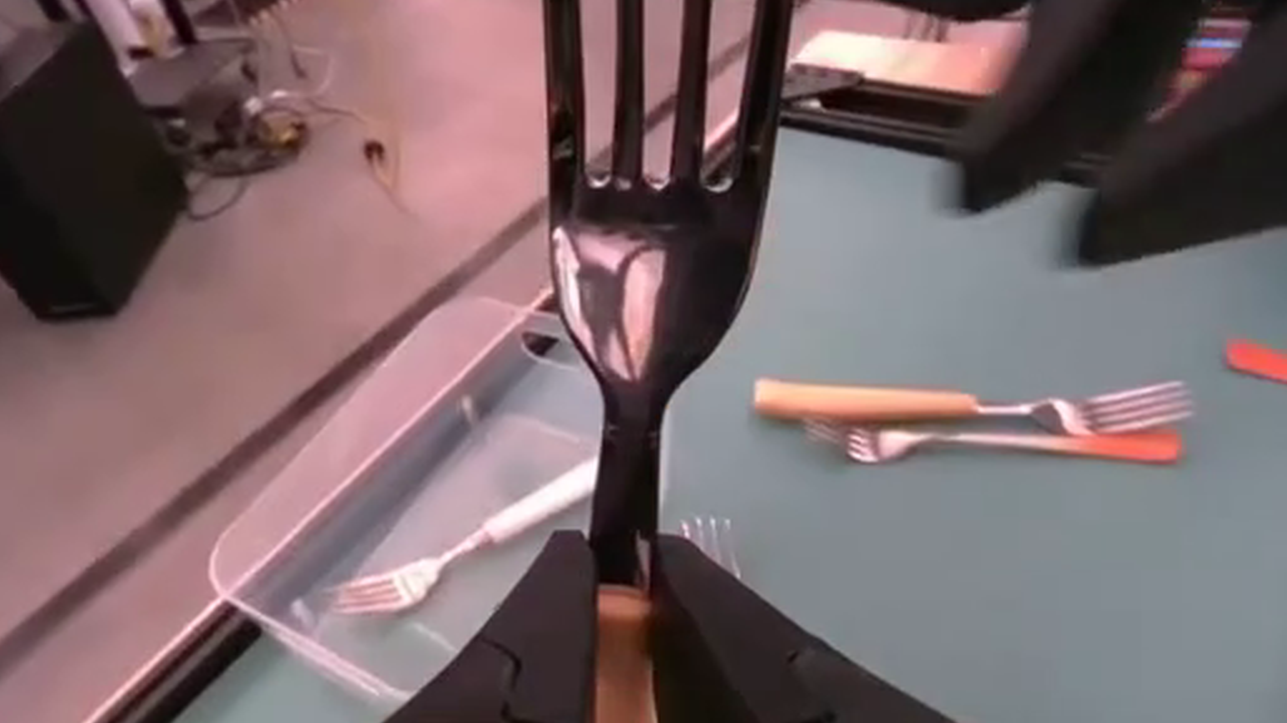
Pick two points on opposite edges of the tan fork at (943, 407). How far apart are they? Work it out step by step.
Real size ≈ 20.7 cm
Opposite edges: (756, 406), (1192, 409)
Size in the image = √((1192 - 756)² + (409 - 406)²) = 436 px
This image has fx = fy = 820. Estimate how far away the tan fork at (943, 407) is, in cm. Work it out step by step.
Depth = focal length × real size / size in the image = 820 × 20.7 / 436 = 38.9 cm
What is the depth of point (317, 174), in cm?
252.3
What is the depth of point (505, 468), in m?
0.447
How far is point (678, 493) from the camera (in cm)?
41.8
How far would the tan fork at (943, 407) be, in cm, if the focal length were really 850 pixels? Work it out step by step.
Depth = focal length × real size / size in the image = 850 × 20.7 / 436 = 40.4 cm
